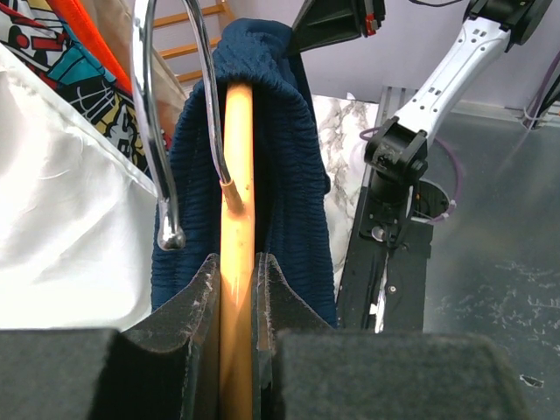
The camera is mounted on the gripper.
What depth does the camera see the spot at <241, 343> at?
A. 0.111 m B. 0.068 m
A. 0.111 m
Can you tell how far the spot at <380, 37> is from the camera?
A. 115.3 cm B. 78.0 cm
B. 78.0 cm
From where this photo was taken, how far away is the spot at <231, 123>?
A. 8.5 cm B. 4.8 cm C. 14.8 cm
C. 14.8 cm
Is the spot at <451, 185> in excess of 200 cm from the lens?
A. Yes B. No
B. No
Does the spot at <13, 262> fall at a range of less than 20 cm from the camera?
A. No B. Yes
A. No
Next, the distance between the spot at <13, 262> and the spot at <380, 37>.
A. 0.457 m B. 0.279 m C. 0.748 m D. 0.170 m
C. 0.748 m
